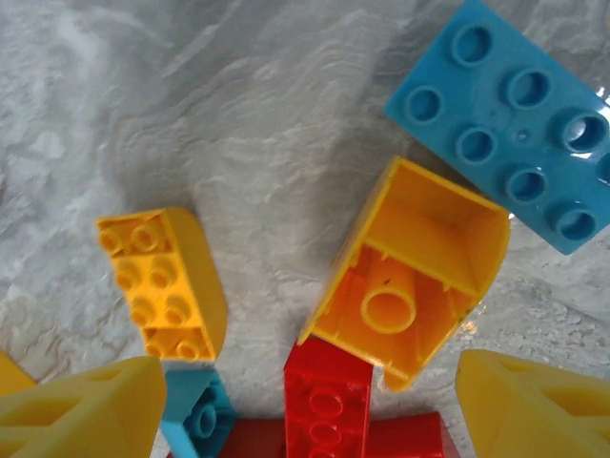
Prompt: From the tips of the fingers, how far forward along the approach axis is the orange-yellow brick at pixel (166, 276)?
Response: 0.043 m from the fingertips.

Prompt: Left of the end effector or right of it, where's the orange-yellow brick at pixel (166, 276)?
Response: left

